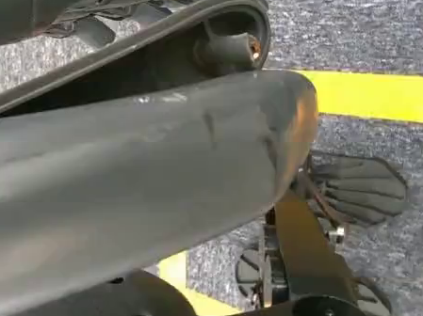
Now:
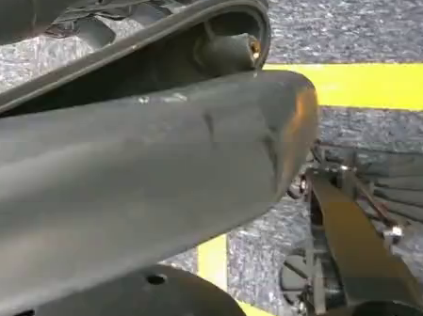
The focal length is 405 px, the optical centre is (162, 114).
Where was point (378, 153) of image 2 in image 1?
[330, 156]
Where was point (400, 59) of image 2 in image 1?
[355, 69]
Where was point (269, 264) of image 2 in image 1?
[227, 258]
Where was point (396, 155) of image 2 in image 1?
[346, 158]
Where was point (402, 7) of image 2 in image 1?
[358, 20]
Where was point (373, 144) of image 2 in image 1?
[326, 147]
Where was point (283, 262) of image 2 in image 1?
[239, 256]
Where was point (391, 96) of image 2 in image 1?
[344, 103]
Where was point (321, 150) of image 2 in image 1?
hidden
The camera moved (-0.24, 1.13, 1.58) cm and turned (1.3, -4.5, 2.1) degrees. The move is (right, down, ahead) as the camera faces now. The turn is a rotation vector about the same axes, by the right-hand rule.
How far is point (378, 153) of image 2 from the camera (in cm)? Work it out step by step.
Same point in image 1: (330, 156)
Lens distortion: small
Without the rotation = (330, 156) rotated by (-1.3, 4.5, -2.1) degrees = (371, 160)
Shift in x = 371 - 378 = -7 px, too small to triangulate
Depth by eye ≈ 57.9 cm
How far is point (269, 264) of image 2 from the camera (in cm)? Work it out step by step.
Same point in image 1: (227, 258)
Lens distortion: small
Without the rotation = (227, 258) rotated by (-1.3, 4.5, -2.1) degrees = (266, 268)
Shift in y = 268 - 264 = 4 px, too small to triangulate
Depth by eye ≈ 75.2 cm
